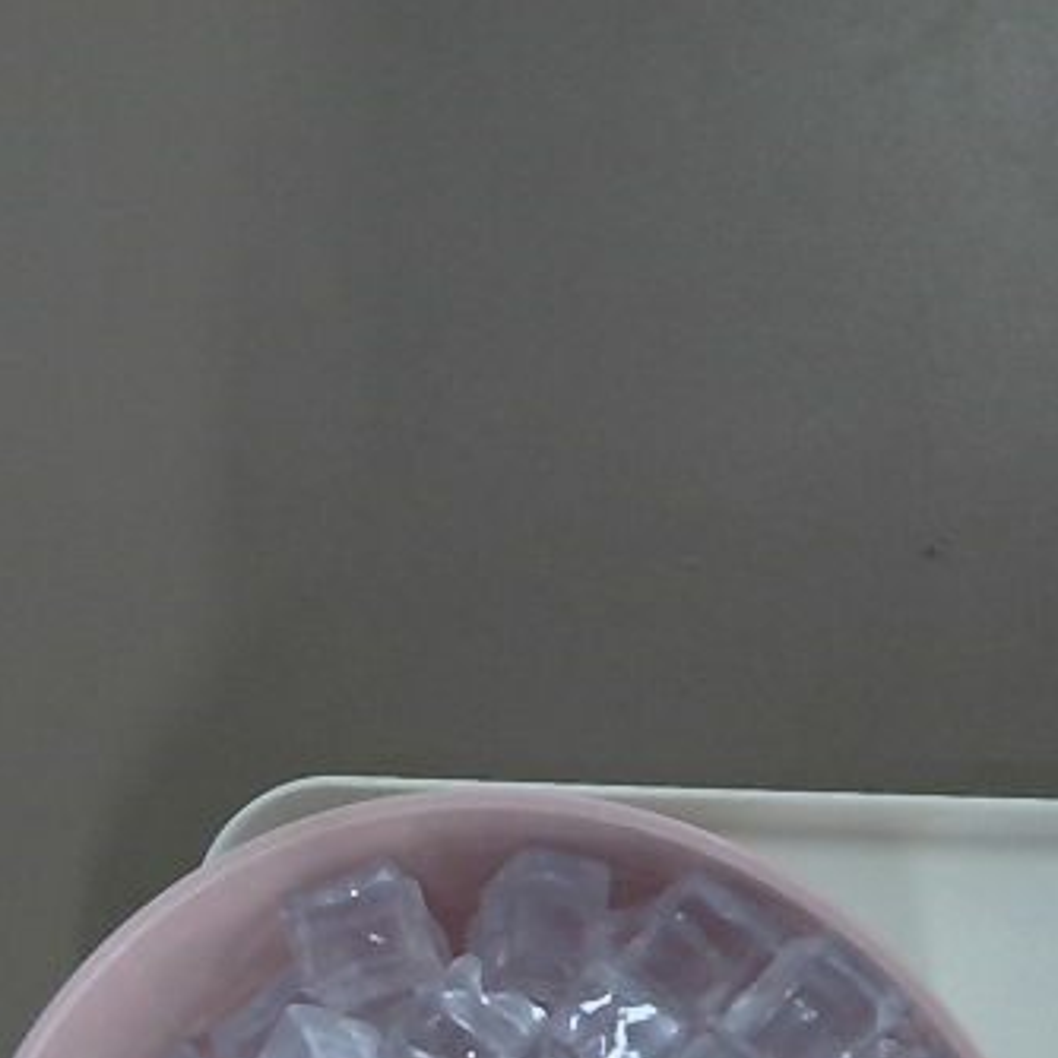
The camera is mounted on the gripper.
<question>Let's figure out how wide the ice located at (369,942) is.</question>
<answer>2.8 cm</answer>
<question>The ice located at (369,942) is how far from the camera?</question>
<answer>29.1 cm</answer>
